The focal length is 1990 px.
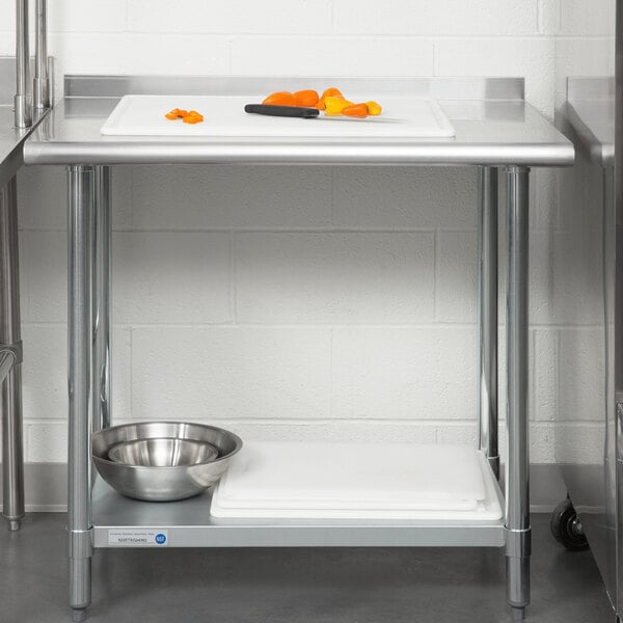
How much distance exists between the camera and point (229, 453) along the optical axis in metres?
3.88

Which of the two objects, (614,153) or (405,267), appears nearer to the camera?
(614,153)

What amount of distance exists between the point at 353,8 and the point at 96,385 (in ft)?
3.25

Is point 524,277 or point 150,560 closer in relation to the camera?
point 524,277

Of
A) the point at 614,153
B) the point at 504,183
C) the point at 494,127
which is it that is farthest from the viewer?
the point at 504,183

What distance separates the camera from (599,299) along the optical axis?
3370 mm

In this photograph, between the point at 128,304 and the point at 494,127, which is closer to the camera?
the point at 494,127

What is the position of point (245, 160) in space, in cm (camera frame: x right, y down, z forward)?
(-11, -24, 322)

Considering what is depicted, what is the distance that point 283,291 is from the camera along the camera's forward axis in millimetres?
4494

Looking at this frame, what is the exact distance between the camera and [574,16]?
3.84 metres

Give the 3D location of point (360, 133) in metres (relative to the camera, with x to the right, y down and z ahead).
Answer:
(0.08, -0.30, 3.34)

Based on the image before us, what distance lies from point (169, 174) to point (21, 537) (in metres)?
0.87

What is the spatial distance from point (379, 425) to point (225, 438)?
2.02 ft

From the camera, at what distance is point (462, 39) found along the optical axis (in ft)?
14.3

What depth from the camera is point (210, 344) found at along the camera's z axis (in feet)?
14.9

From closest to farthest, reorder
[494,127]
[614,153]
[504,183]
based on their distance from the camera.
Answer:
[614,153] → [494,127] → [504,183]

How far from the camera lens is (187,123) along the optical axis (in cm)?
353

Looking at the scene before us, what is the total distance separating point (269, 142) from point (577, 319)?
87 centimetres

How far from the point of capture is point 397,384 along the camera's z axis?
4580 millimetres

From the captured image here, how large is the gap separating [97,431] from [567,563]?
1021 millimetres

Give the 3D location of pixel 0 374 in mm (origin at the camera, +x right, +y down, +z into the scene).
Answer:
(-605, 122, 3879)

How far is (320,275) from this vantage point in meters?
4.49

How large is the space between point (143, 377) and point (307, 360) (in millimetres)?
377
